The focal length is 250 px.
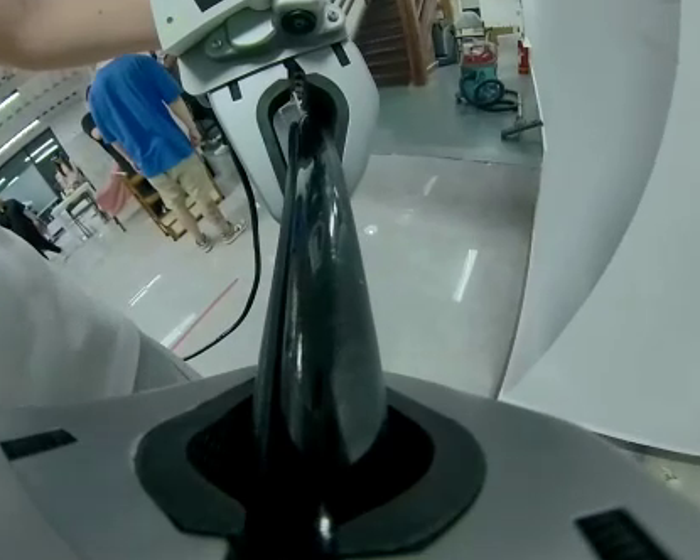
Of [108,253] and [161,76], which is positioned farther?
[108,253]

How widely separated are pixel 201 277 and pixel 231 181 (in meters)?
1.481

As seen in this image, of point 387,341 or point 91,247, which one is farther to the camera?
point 91,247

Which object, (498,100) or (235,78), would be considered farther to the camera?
(498,100)

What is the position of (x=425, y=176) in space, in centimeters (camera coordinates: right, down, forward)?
(50.9, -66.2, 156.4)

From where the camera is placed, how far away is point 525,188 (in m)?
1.266

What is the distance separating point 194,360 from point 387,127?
213.9cm

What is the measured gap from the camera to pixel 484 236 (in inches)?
51.38

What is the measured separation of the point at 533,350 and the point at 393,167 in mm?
1395

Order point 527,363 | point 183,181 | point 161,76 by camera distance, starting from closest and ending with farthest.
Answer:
point 527,363, point 161,76, point 183,181

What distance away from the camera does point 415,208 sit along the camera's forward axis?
155.7cm

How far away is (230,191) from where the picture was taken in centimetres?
237.6

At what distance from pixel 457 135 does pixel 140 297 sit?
8.628ft

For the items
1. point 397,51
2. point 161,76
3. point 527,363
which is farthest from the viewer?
point 397,51

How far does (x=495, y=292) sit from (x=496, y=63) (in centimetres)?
194.9

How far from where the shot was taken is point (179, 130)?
1.103 meters

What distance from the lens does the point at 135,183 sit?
158.1cm

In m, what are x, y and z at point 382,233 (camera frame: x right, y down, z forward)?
(0.192, -0.270, 1.494)

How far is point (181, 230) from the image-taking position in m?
2.036

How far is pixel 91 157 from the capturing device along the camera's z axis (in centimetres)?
381.8

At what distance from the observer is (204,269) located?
5.380ft

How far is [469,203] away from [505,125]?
71.4 cm

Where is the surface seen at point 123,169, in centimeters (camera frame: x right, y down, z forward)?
(-186.6, -86.6, 150.0)
